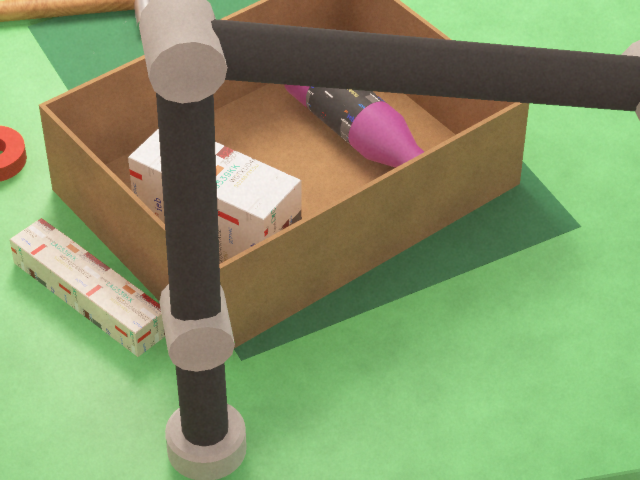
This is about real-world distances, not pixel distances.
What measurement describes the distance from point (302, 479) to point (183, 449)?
11.2 cm

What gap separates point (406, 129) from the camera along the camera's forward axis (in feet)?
5.784

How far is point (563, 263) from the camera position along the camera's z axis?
66.80 inches

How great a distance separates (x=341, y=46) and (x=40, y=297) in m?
0.582

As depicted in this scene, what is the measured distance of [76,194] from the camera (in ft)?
5.630

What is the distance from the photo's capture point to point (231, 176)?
5.370 ft

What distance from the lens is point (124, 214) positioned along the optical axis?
1.628 meters

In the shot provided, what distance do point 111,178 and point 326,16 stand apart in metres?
0.395

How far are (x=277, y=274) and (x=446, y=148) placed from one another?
0.707 feet

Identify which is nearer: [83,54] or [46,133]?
[46,133]

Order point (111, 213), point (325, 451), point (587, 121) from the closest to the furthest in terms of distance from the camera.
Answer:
point (325, 451), point (111, 213), point (587, 121)

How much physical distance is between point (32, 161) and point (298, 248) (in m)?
0.375

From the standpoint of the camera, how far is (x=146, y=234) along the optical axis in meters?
1.604

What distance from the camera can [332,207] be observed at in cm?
158.3

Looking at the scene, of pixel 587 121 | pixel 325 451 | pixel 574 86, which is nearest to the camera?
pixel 574 86

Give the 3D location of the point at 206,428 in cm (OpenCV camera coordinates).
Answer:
(-10.1, 16.7, 147.3)

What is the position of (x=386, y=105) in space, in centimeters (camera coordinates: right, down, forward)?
(7.1, -14.4, 177.8)

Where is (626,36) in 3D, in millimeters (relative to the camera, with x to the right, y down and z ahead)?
(361, -239, 1954)

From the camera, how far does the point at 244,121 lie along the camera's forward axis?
184.4 centimetres

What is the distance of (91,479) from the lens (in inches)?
59.37

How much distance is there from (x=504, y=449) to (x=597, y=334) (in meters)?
0.174

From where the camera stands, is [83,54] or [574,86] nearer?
[574,86]
